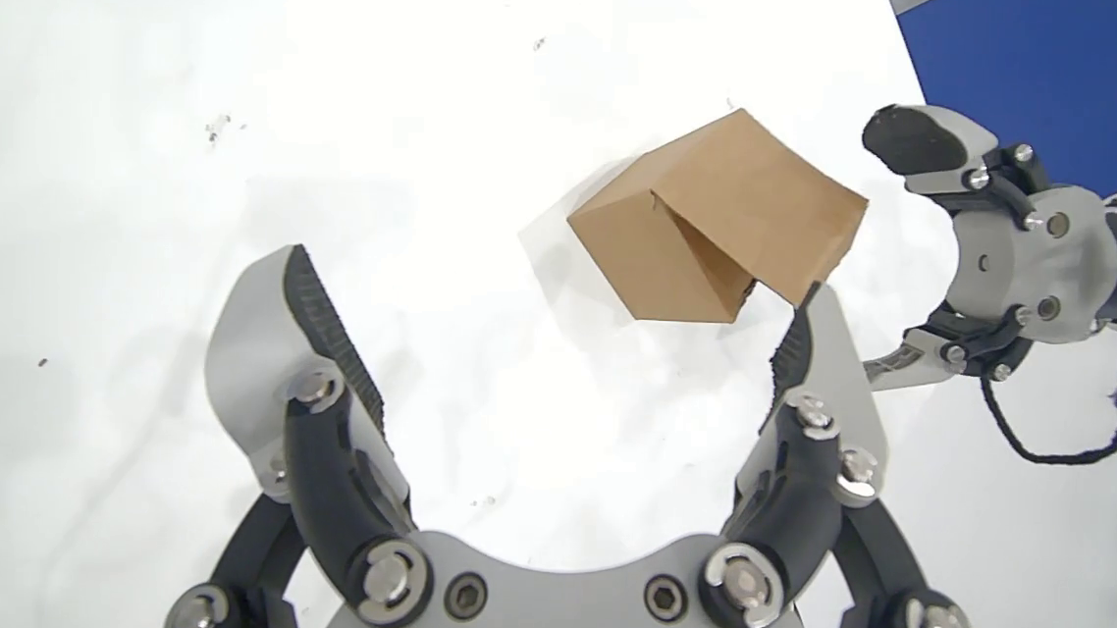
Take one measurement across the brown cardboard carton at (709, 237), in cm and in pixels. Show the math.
Physical size: about 12.6 cm
Edge pixels: (626, 306), (804, 161)
Apparent size = sqrt((804 - 626)^2 + (306 - 161)^2) = 230 px
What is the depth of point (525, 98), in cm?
27.4
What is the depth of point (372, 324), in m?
0.23
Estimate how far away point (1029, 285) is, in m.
0.20
